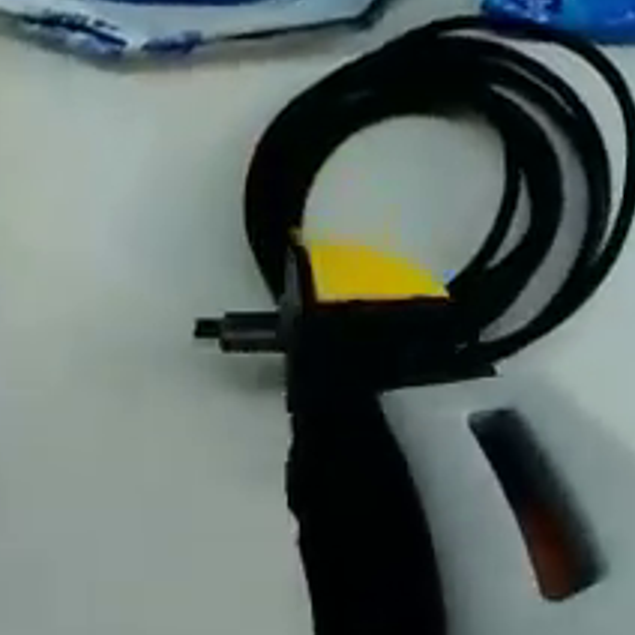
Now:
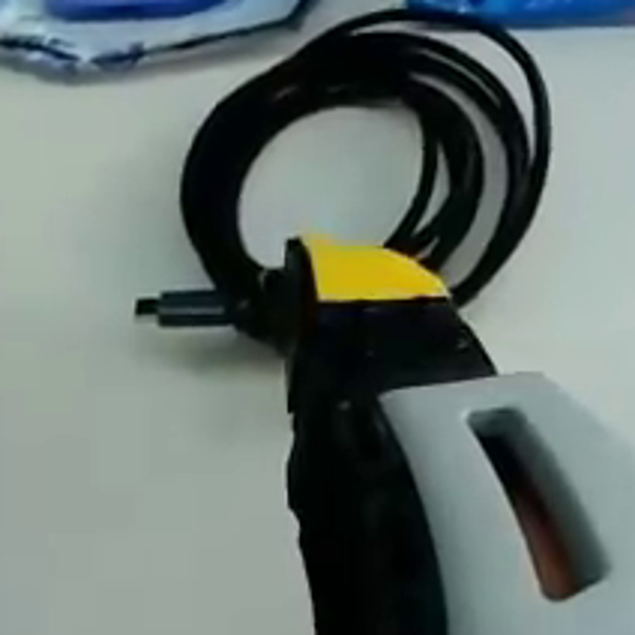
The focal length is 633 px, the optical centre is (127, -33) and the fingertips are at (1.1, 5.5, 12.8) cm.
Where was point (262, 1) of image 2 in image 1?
out of view
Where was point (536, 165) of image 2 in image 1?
[627, 192]
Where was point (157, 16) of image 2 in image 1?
[213, 3]
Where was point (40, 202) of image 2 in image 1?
[80, 198]
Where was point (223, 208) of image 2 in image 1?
[287, 218]
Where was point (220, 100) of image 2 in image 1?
[289, 100]
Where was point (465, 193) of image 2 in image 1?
[546, 216]
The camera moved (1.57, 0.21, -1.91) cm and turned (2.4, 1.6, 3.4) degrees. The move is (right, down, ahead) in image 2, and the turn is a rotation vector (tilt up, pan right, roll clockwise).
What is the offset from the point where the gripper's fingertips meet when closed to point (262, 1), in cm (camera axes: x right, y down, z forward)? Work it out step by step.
Same point in image 1: out of view, so can't triangulate
Estimated depth ≈ 24.3 cm
Right of the camera = (x − centre x) × depth ÷ focal length = (262 − 127) × 24.3 ÷ 633 = 5.2 cm
Down from the camera = (y − centre y) × depth ÷ focal length = (1 − (-33)) × 24.3 ÷ 633 = 1.3 cm
From the fingertips = (right, down, depth) − fingertips = (5.2, 1.3, 24.3) − (1.1, 5.5, 12.8) = (4.1, -4.2, 11.5) cm
Between the fingers? no
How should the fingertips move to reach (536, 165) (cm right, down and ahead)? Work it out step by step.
Same point in image 1: (627, 192)
Lens distortion: too large to triangulate
Estimated depth ≈ 12.4 cm
Right of the camera ≈ 9.9 cm
Down from the camera ≈ 4.8 cm
From the fingertips = (right, down, depth) − fingertips = (9.9, 4.8, 12.4) − (1.1, 5.5, 12.8) = (8.8, -0.7, -0.4) cm
Between the fingers? no
